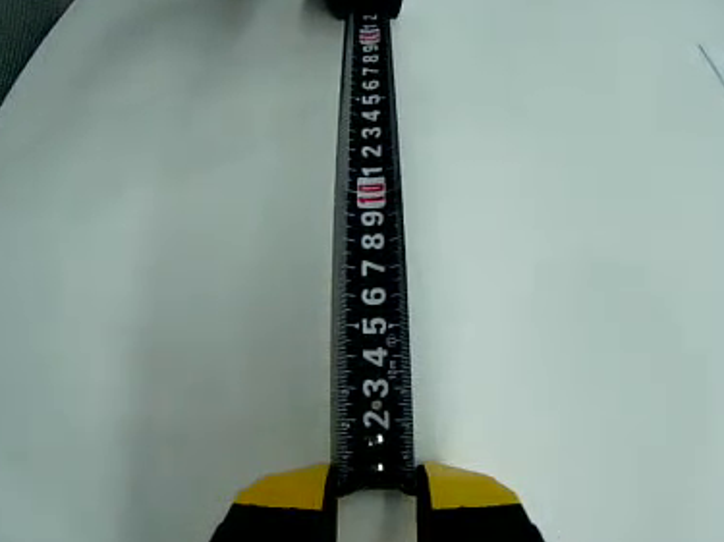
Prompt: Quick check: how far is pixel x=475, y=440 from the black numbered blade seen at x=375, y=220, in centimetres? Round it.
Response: Approx. 9 centimetres

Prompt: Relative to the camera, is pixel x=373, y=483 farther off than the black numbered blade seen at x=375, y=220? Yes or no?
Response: No

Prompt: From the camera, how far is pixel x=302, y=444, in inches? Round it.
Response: Approx. 5 inches

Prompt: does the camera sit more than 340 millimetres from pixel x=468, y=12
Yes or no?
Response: No

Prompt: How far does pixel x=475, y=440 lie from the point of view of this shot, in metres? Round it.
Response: Approx. 0.13 metres

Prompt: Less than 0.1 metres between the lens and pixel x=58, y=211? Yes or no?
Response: No

